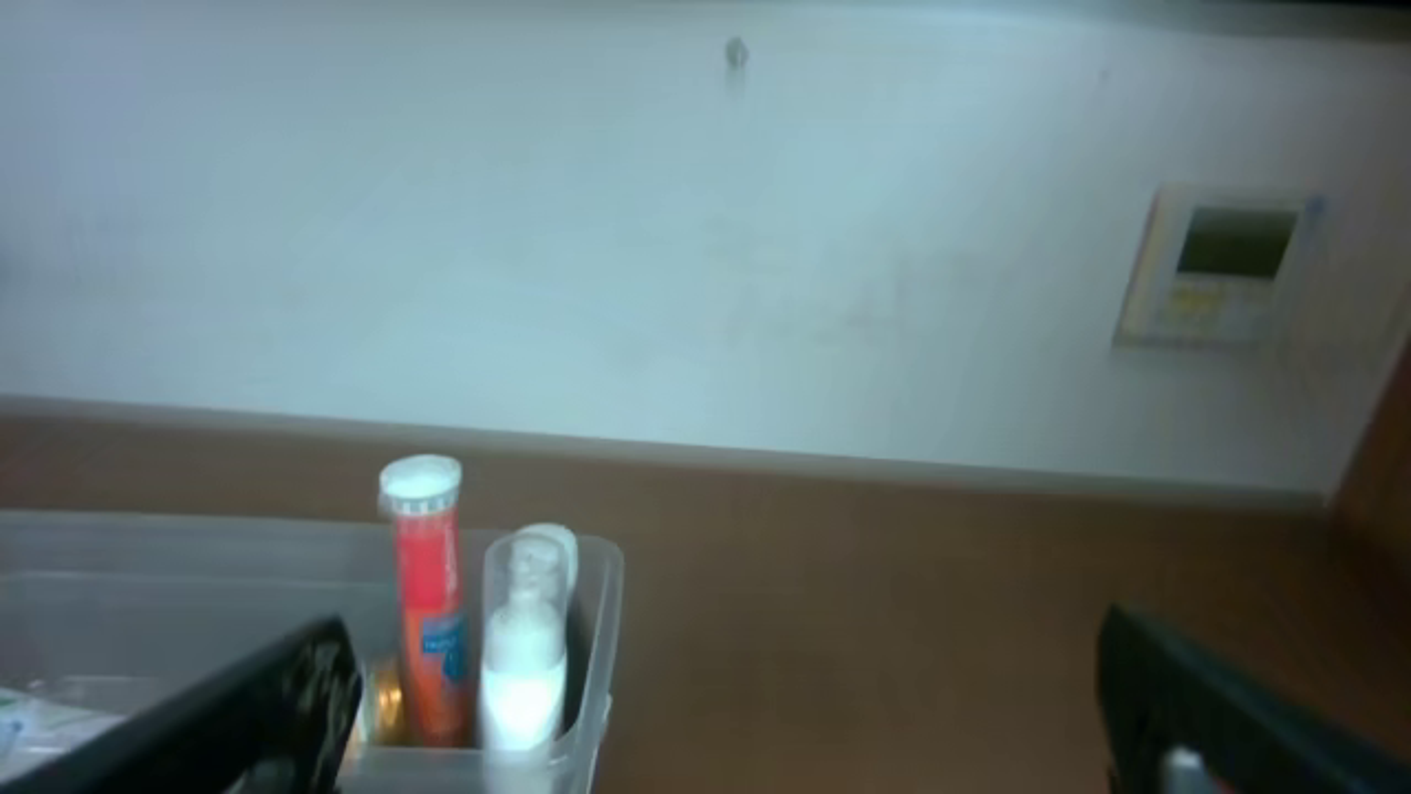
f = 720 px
If you wanted to hide one of these under the other, which would go underneath, the white cap located at x=419, y=477 or the wall thermostat?
the white cap

To pass between the white cap located at x=419, y=477 and the wall thermostat without going around either, which side of the wall thermostat should the fingers skim past, left or right?
left

Should the robot plan a narrower path for the white cap located at x=419, y=477 than for the wall thermostat?
yes

To slide the white cap located at x=419, y=477 away from the wall thermostat, which way do I push it, left or right, from the camera's view?
left

If the image were displayed upside down on a monitor, which of the wall thermostat or the white cap located at x=419, y=477 would a viewer see further up the screen?
the white cap

In OpenGL-style texture coordinates with v = 0 at the bottom of the image, which has the greater v, the wall thermostat or the white cap located at x=419, y=477?
the wall thermostat

